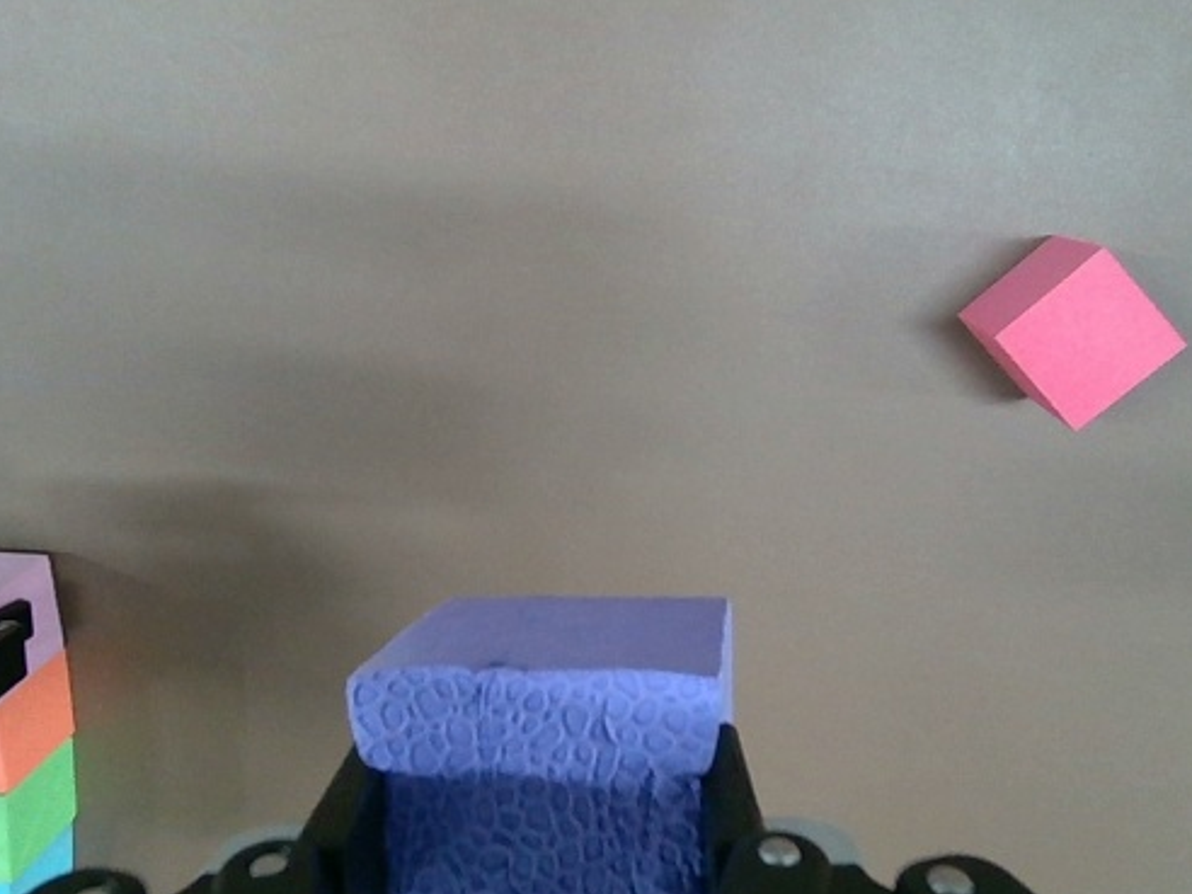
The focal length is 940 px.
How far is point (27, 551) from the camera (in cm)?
54.1
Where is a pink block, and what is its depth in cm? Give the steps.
Pixel: (1072, 328)
Opposite edges: (1018, 265), (1125, 391)
Apparent size = sqrt((1125 - 1018)**2 + (391 - 265)**2) = 165 px
True size ~ 7.6 cm
Depth = focal length * true size / apparent size = 940 * 7.6 / 165 = 43.3 cm
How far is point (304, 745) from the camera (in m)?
0.562
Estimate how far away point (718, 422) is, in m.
0.490
